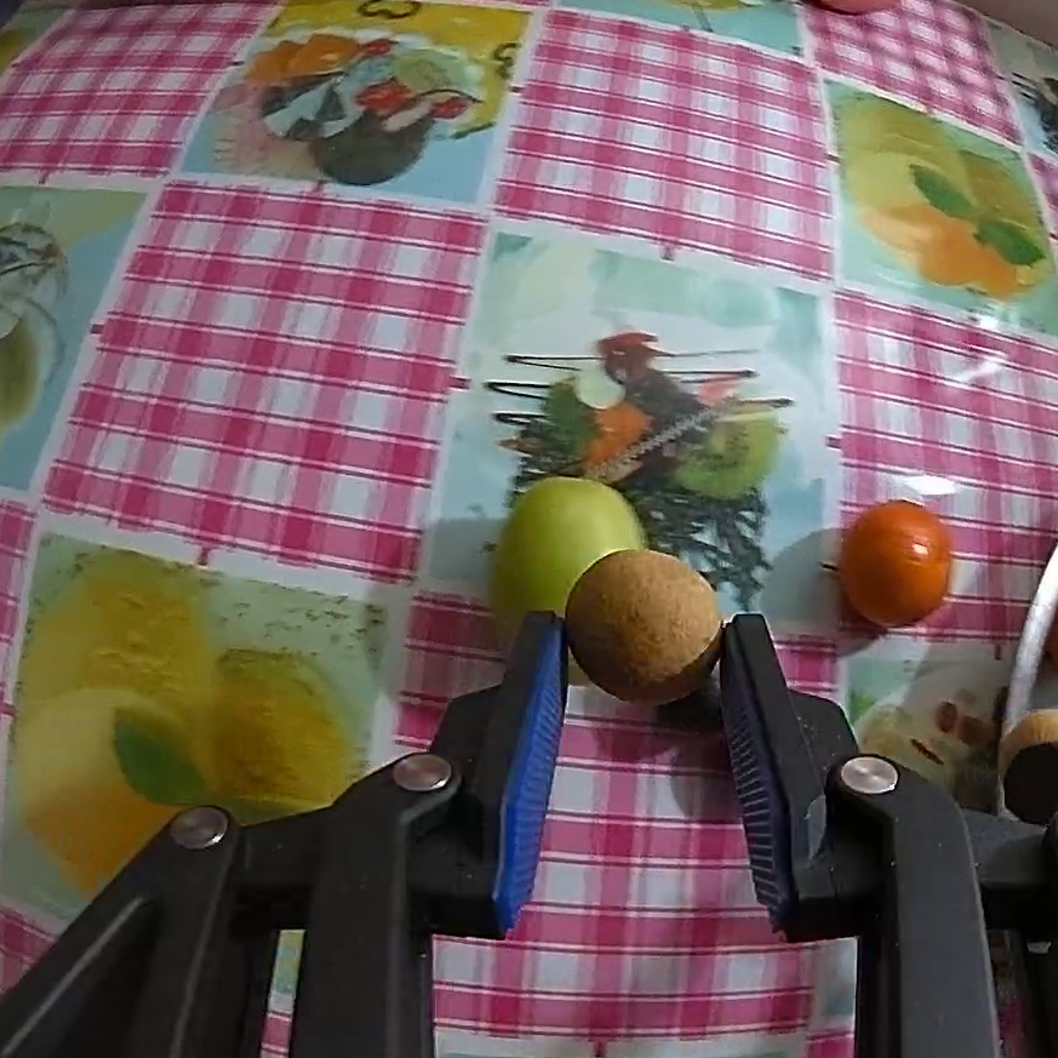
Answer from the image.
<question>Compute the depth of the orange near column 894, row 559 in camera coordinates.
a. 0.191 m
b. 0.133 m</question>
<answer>a. 0.191 m</answer>
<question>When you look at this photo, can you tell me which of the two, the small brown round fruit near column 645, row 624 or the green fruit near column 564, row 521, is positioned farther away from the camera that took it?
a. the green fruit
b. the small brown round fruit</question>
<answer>a. the green fruit</answer>
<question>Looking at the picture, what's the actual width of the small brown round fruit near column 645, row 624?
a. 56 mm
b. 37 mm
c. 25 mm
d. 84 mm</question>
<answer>c. 25 mm</answer>
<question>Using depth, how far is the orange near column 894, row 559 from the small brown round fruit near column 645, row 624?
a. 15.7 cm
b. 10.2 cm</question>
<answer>b. 10.2 cm</answer>
